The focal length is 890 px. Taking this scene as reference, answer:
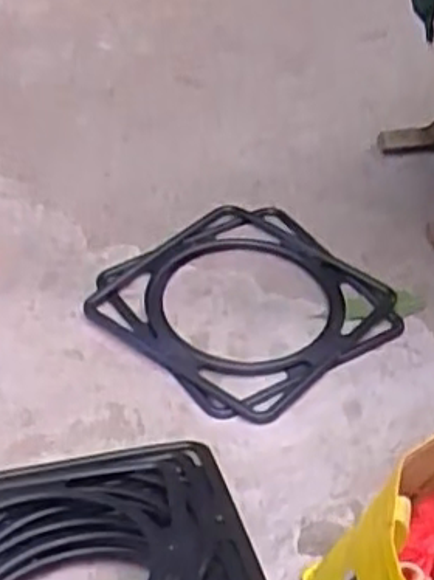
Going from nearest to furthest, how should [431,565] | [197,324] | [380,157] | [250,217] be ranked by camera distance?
[431,565], [197,324], [250,217], [380,157]

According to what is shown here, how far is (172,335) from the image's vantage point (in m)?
1.218

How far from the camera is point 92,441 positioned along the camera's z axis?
106.1cm

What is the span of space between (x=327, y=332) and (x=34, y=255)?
0.460 m

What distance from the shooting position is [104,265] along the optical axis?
4.377ft

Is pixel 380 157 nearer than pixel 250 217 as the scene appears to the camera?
No

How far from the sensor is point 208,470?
1.034 m

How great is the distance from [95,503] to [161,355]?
272 mm

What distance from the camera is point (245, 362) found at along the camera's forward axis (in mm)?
1168

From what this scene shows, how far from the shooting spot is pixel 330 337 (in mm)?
1192

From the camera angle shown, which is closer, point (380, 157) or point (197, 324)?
point (197, 324)

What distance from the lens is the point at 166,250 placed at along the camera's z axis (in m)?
1.338

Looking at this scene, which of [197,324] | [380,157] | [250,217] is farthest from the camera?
[380,157]

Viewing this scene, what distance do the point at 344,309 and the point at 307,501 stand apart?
347mm

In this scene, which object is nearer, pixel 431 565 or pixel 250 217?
pixel 431 565

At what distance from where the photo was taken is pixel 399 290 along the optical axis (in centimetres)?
124.7

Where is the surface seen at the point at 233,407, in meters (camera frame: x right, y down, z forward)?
(0.020, 0.147, 1.104)

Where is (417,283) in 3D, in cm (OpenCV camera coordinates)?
(28.1, -0.9, 124.5)

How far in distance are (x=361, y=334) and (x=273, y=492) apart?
0.979 feet

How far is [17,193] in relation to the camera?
1471mm

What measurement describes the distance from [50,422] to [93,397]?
7.7 centimetres

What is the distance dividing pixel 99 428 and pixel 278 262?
38.9 centimetres

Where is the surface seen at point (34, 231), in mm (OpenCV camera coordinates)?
(-287, -88, 1438)
